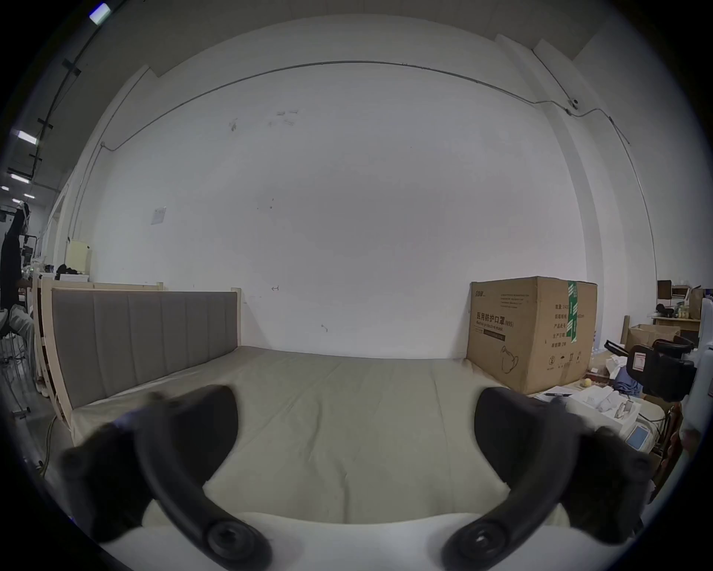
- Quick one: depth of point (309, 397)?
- From the lens, point (309, 397) is about 0.68 metres away.
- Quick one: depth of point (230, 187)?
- From the lens, point (230, 187) is about 1.31 metres away.
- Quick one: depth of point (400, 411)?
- From the lens, point (400, 411) is about 0.61 metres away.
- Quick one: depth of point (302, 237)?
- From the lens, point (302, 237) is about 1.29 metres away.
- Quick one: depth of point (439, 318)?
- From the lens, point (439, 318) is about 1.25 metres away.
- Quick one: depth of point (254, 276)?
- From the lens, point (254, 276) is about 1.29 metres away.
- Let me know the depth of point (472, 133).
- Relative to the camera, point (472, 133) sits at a depth of 1.27 metres.
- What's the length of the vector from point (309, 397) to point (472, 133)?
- Taking depth into account, point (309, 397) and point (472, 133) are 2.10 metres apart.
